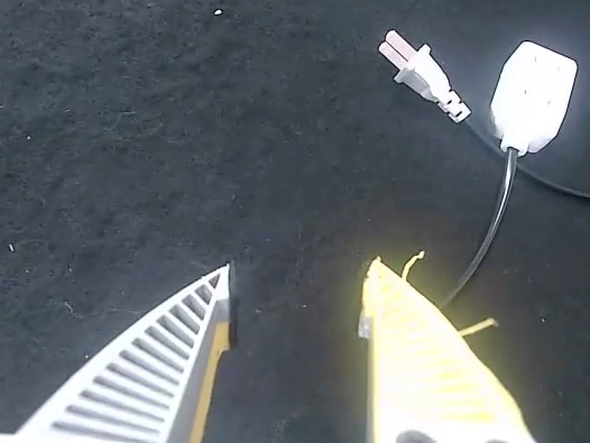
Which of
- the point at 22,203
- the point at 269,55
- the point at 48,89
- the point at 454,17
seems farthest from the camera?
the point at 454,17

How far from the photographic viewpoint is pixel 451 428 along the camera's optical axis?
0.255ft

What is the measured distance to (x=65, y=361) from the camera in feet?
0.602

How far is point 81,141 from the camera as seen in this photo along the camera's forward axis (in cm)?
22.1

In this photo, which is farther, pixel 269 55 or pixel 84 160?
pixel 269 55

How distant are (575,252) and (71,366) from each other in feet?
0.715

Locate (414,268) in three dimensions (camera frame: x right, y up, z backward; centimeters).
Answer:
(5.1, -2.0, -22.1)

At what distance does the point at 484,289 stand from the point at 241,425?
0.378 feet

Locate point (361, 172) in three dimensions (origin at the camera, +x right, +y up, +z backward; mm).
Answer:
(31, 23, -238)

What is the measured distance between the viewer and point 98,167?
217mm

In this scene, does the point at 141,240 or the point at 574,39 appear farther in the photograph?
the point at 574,39

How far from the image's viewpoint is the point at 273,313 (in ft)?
0.666

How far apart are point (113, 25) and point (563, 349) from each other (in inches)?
10.01

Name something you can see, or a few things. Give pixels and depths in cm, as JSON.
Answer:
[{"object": "white outlet socket", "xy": [534, 94], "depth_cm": 25.0}, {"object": "loose white two-prong plug", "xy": [422, 71], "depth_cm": 24.8}]

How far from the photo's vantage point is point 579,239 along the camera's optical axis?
240 millimetres

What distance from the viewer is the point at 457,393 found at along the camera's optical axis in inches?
3.45

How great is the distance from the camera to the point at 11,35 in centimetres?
24.0

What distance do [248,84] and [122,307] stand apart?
12.2 cm
